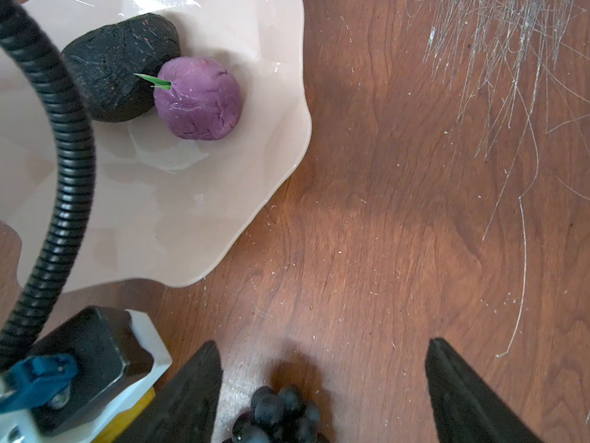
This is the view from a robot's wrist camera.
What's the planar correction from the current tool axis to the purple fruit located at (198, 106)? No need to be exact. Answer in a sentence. You'd go 3 in left and 2 in up.
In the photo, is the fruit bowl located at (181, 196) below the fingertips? No.
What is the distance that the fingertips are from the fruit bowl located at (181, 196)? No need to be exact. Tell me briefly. approx 7 in
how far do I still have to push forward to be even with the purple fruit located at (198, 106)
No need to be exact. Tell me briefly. 6 in along the approach axis.
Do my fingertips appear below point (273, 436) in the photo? No.
